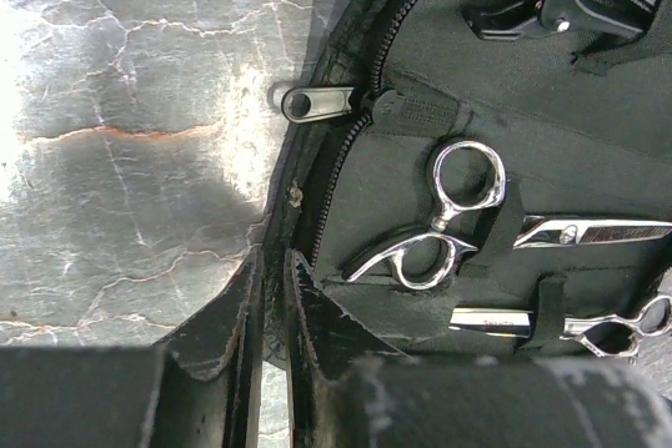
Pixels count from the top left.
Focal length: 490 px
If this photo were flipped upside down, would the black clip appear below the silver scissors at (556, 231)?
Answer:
yes
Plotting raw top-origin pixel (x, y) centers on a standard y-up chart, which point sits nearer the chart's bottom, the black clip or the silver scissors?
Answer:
the black clip
